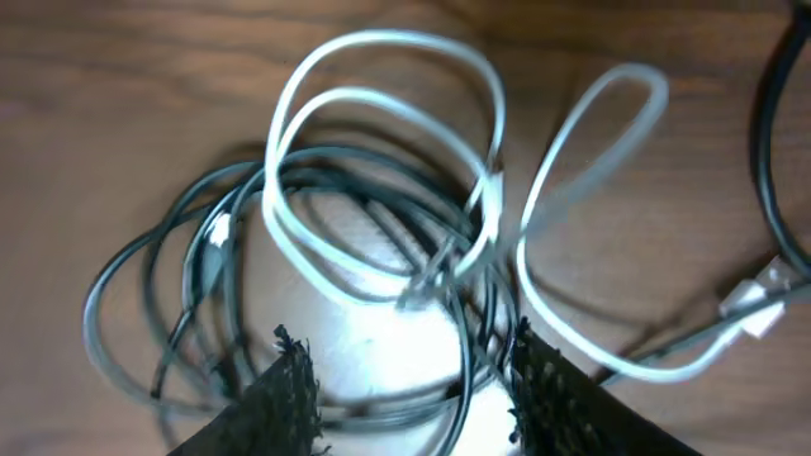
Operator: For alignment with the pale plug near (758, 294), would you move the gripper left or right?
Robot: Right.
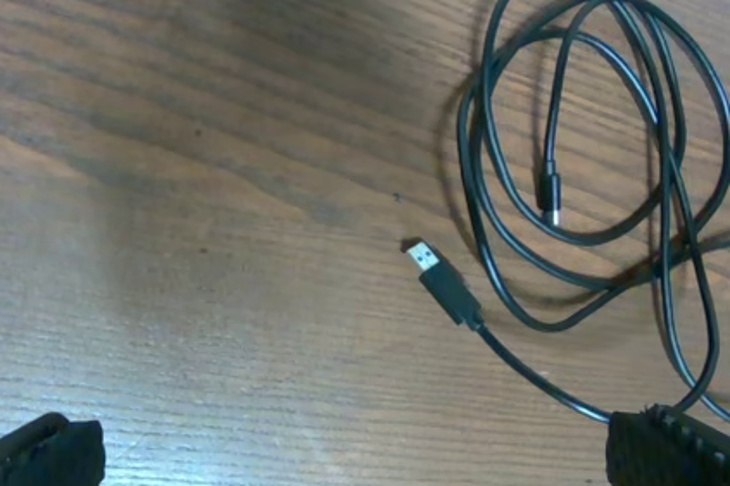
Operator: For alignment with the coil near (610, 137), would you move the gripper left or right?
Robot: Right.
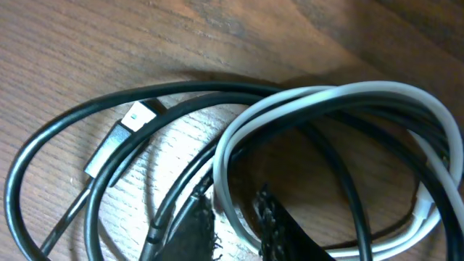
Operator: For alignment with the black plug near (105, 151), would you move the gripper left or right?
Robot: Left.
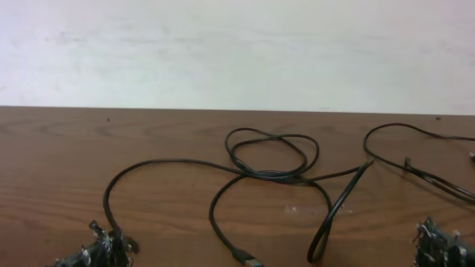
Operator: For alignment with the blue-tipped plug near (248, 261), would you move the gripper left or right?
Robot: Left.
